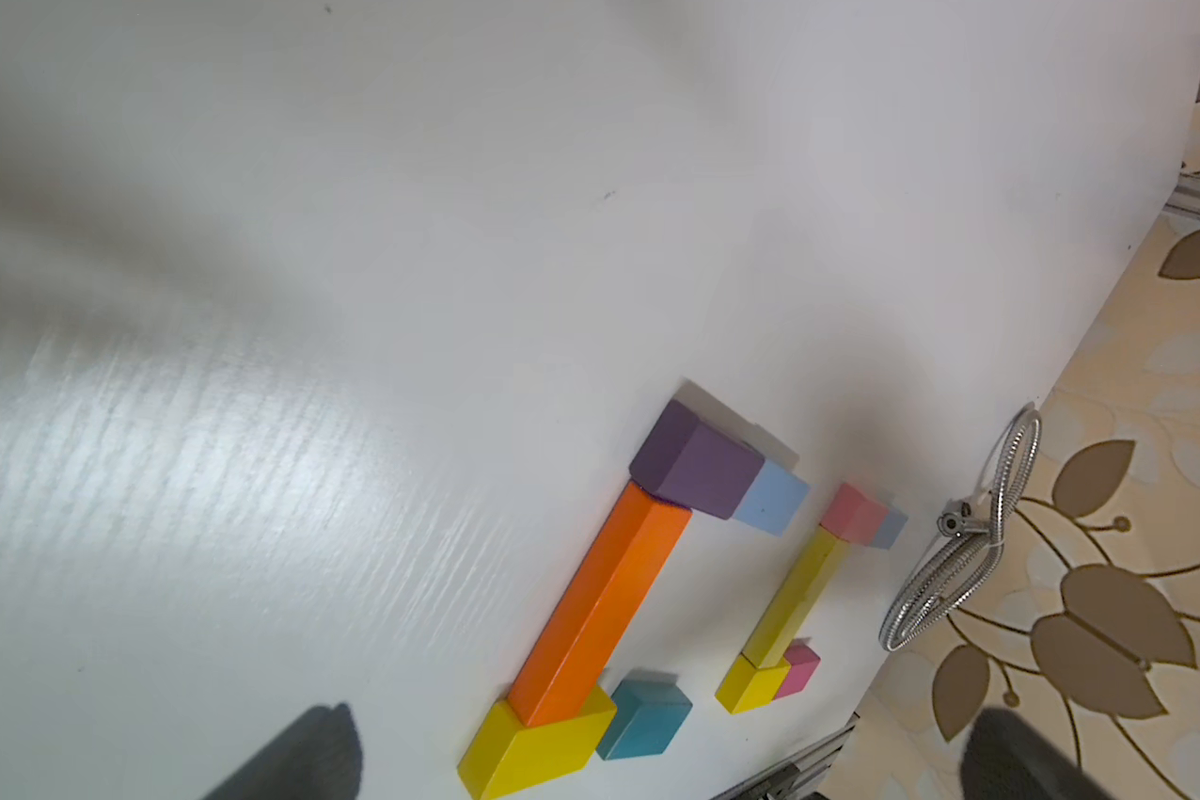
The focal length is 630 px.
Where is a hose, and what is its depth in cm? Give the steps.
Pixel: (928, 599)
Endpoints: (915, 636), (1039, 413)
Size in pixels = √((1039 − 915)² + (636 − 413)²) = 255 px
Actual size ≈ 26.9 cm
Depth = focal length × actual size ÷ size in pixels = 630 × 26.9 ÷ 255 = 66.5 cm
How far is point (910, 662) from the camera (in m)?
0.806
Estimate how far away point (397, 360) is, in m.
0.142
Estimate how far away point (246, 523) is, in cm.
13.4
